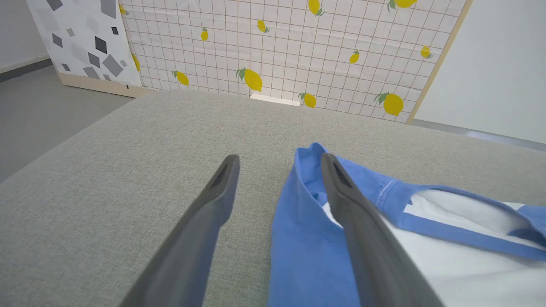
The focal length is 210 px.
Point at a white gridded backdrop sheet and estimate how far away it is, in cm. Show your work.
Location: (298, 54)
Endpoints: (140, 61), (437, 61)
Span in the image = 437 − 140 = 297 px
Real span ≈ 120.8 cm
Distance from the camera = focal length × real span / span in the image = 210 × 120.8 / 297 = 85.4 cm
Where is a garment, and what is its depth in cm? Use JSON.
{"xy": [469, 236], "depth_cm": 17.5}
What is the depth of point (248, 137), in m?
0.28
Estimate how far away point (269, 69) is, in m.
0.84
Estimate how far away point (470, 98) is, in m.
0.91
